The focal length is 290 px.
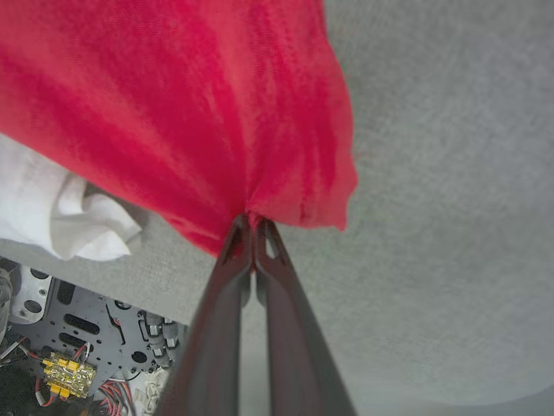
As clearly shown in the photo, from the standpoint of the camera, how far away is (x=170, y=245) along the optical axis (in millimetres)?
163

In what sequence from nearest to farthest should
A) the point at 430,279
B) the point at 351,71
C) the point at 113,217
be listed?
the point at 351,71
the point at 113,217
the point at 430,279

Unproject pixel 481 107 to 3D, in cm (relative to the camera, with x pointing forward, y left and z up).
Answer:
(12.3, -8.5, 4.2)

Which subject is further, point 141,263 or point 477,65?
point 141,263

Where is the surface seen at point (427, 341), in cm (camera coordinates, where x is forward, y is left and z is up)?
(18.2, -9.3, -8.3)

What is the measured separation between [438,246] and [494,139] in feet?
0.187

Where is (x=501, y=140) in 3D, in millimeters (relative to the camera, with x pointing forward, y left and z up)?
(130, -98, 29)

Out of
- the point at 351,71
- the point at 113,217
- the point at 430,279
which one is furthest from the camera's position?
the point at 430,279

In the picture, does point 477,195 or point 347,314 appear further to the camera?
point 347,314

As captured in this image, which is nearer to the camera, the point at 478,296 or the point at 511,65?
the point at 511,65

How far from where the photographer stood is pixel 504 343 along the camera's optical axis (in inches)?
7.18

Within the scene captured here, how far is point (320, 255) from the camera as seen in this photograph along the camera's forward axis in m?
0.156

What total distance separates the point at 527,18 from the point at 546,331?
0.571 ft

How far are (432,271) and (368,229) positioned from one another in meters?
0.046

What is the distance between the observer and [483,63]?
0.384 ft

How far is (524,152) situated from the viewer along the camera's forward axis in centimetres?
13.2

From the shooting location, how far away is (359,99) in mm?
118

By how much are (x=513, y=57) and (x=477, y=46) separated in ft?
0.055

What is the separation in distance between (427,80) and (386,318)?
130 mm

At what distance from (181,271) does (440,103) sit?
15.9cm

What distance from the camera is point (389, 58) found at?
11.2cm

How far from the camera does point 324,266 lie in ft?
0.521

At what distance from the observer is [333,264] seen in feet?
0.521
